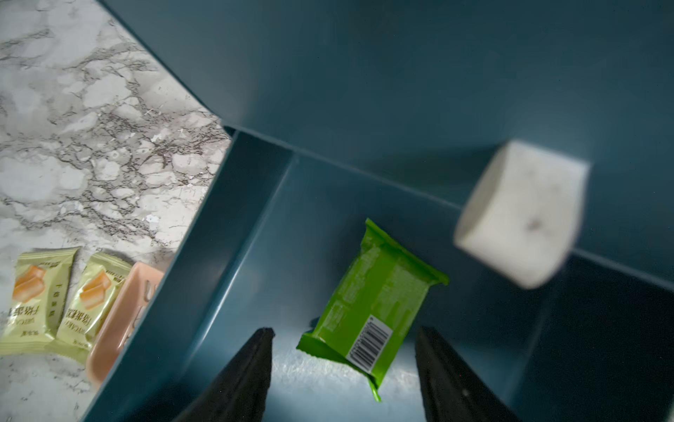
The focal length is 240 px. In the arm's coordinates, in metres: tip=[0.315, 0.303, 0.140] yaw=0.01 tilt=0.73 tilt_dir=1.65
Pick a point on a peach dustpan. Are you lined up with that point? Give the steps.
Peach dustpan: pixel (120, 320)
Where the gripper would land, going straight down: (349, 308)
Offset right in the image: about -0.208 m
Offset up in the image: about -0.012 m
Image right, in the arm's axes = (cos(yaw), sin(yaw)) = (cos(0.01), sin(0.01)) = (1.000, 0.010)
Image up, in the arm's axes = (-sin(yaw), cos(yaw)) = (-0.010, 1.000)
Move = offset right * image right + offset up * image up = -0.208 * (1.000, 0.010) + (-0.012) * (-0.010, 1.000) = (-0.208, -0.014) m
New position = tip + move = (0.315, 0.303) + (-0.208, -0.014) = (0.107, 0.289) m
Distance to move = sqrt((-0.208)^2 + (-0.014)^2) = 0.208 m
Lined up (within 0.02 m)? 0.208 >= 0.02, so no
